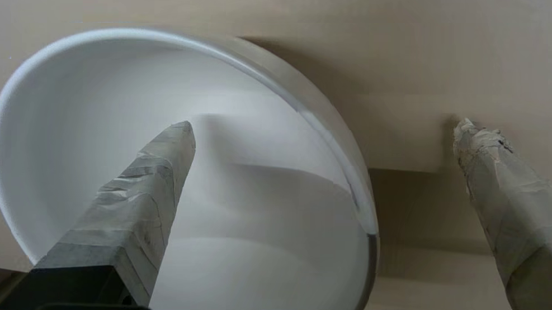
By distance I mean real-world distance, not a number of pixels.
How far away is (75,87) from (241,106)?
56 mm

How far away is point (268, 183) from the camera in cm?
15.3

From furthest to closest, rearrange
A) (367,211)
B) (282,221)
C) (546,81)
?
1. (282,221)
2. (546,81)
3. (367,211)

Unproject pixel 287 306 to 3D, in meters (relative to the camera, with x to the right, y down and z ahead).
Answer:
(0.004, 0.056, 0.132)

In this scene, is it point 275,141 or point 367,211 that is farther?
point 275,141

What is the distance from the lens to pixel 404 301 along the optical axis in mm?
176

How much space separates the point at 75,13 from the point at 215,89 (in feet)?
0.235

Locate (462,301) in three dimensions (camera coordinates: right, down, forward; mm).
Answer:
(90, 71, 166)

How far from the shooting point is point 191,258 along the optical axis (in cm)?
15.7

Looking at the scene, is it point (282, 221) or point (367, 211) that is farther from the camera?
point (282, 221)

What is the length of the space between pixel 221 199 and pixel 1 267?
0.189 m

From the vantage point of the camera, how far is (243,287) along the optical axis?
145 mm

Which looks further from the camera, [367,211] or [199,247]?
[199,247]

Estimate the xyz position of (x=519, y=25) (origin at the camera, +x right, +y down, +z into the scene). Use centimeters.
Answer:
(8.1, -4.3, 11.3)

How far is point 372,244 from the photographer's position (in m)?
0.091

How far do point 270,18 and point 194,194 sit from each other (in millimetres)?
83

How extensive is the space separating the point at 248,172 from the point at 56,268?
0.087 m

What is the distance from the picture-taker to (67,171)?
133 mm

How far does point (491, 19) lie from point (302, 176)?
3.44 inches

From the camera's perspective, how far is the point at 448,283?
0.538ft

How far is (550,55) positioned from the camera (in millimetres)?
114

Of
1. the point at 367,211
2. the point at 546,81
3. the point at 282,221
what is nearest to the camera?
the point at 367,211

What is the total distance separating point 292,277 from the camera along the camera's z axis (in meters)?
0.139
